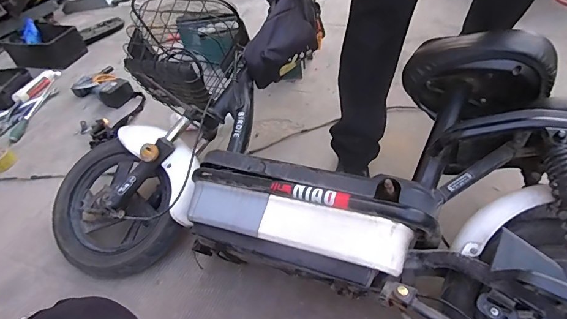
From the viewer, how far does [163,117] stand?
1355mm

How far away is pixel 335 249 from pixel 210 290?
0.366 metres

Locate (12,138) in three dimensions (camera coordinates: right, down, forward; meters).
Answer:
(-0.965, -0.073, 1.304)

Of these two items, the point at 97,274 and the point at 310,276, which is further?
the point at 97,274

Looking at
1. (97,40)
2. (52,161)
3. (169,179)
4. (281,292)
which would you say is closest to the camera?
(281,292)

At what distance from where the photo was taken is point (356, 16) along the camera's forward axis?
0.829m

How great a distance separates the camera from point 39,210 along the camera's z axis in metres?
1.048

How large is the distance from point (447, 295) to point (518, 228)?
16.5cm

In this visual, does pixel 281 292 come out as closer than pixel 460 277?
No

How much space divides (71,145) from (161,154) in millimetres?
587

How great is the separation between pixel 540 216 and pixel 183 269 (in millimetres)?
738

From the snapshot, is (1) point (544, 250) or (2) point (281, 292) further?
(2) point (281, 292)

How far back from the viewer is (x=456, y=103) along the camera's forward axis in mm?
753

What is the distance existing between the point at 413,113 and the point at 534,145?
1.694 ft

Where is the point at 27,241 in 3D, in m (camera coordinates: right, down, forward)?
(-0.697, 0.224, 0.988)

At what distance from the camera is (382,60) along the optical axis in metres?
0.843

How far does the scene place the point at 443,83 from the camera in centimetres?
78.1

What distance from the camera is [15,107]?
137.4 cm

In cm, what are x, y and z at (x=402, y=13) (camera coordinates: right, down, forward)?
(26.5, -32.4, 79.6)

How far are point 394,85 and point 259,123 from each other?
1.551ft

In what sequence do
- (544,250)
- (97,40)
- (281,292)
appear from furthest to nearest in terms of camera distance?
(97,40) > (281,292) > (544,250)

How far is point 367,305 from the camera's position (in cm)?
72.9

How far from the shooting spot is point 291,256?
24.80 inches
